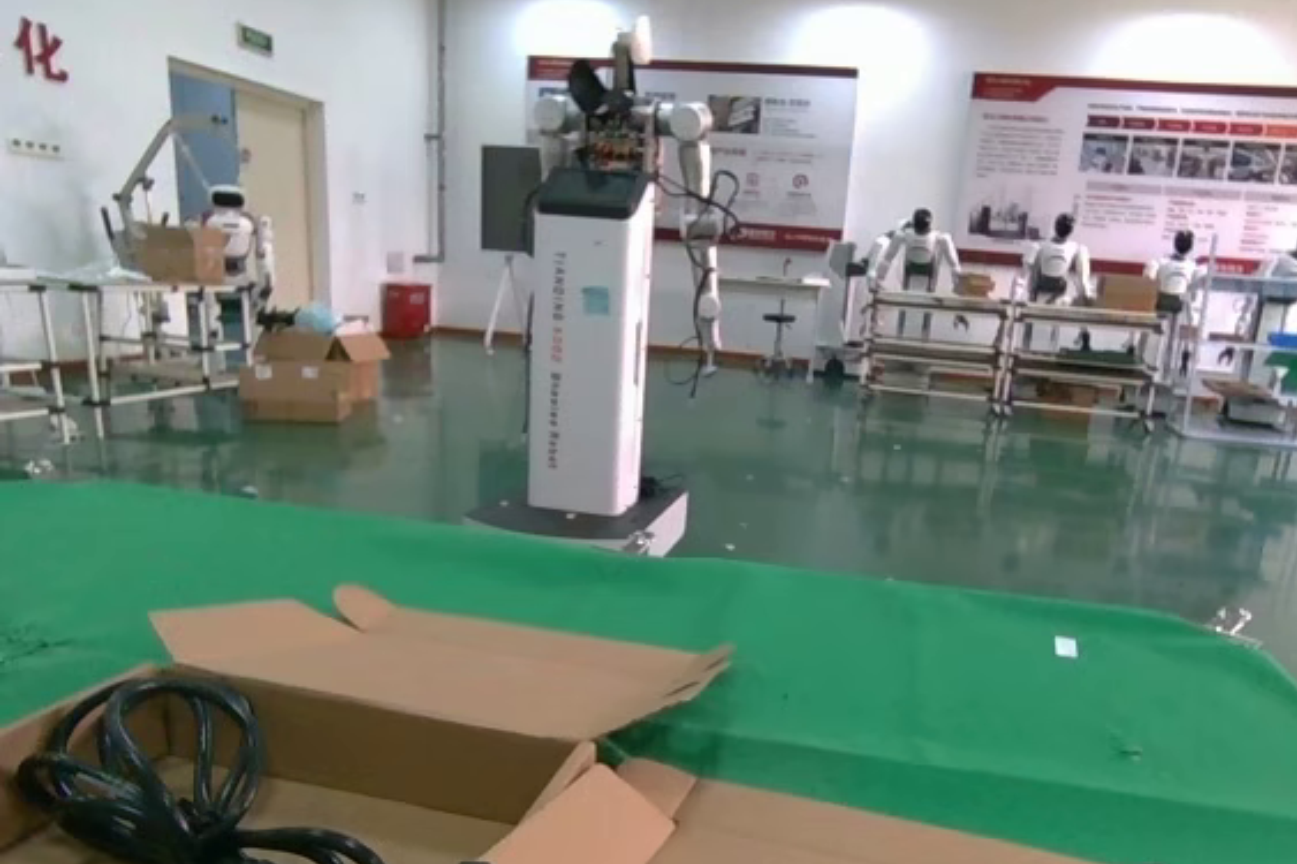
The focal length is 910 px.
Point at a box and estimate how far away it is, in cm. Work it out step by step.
Position in the image: (176, 254)
Endpoints: (176, 284), (179, 227)
Size in the image = √((179 - 176)² + (284 - 227)²) = 57 px
True size ≈ 28.7 cm
Depth = focal length · true size / size in the image = 910 · 28.7 / 57 = 458.2 cm
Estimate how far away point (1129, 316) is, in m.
5.65
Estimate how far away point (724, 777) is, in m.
0.49
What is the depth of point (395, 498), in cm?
368.9
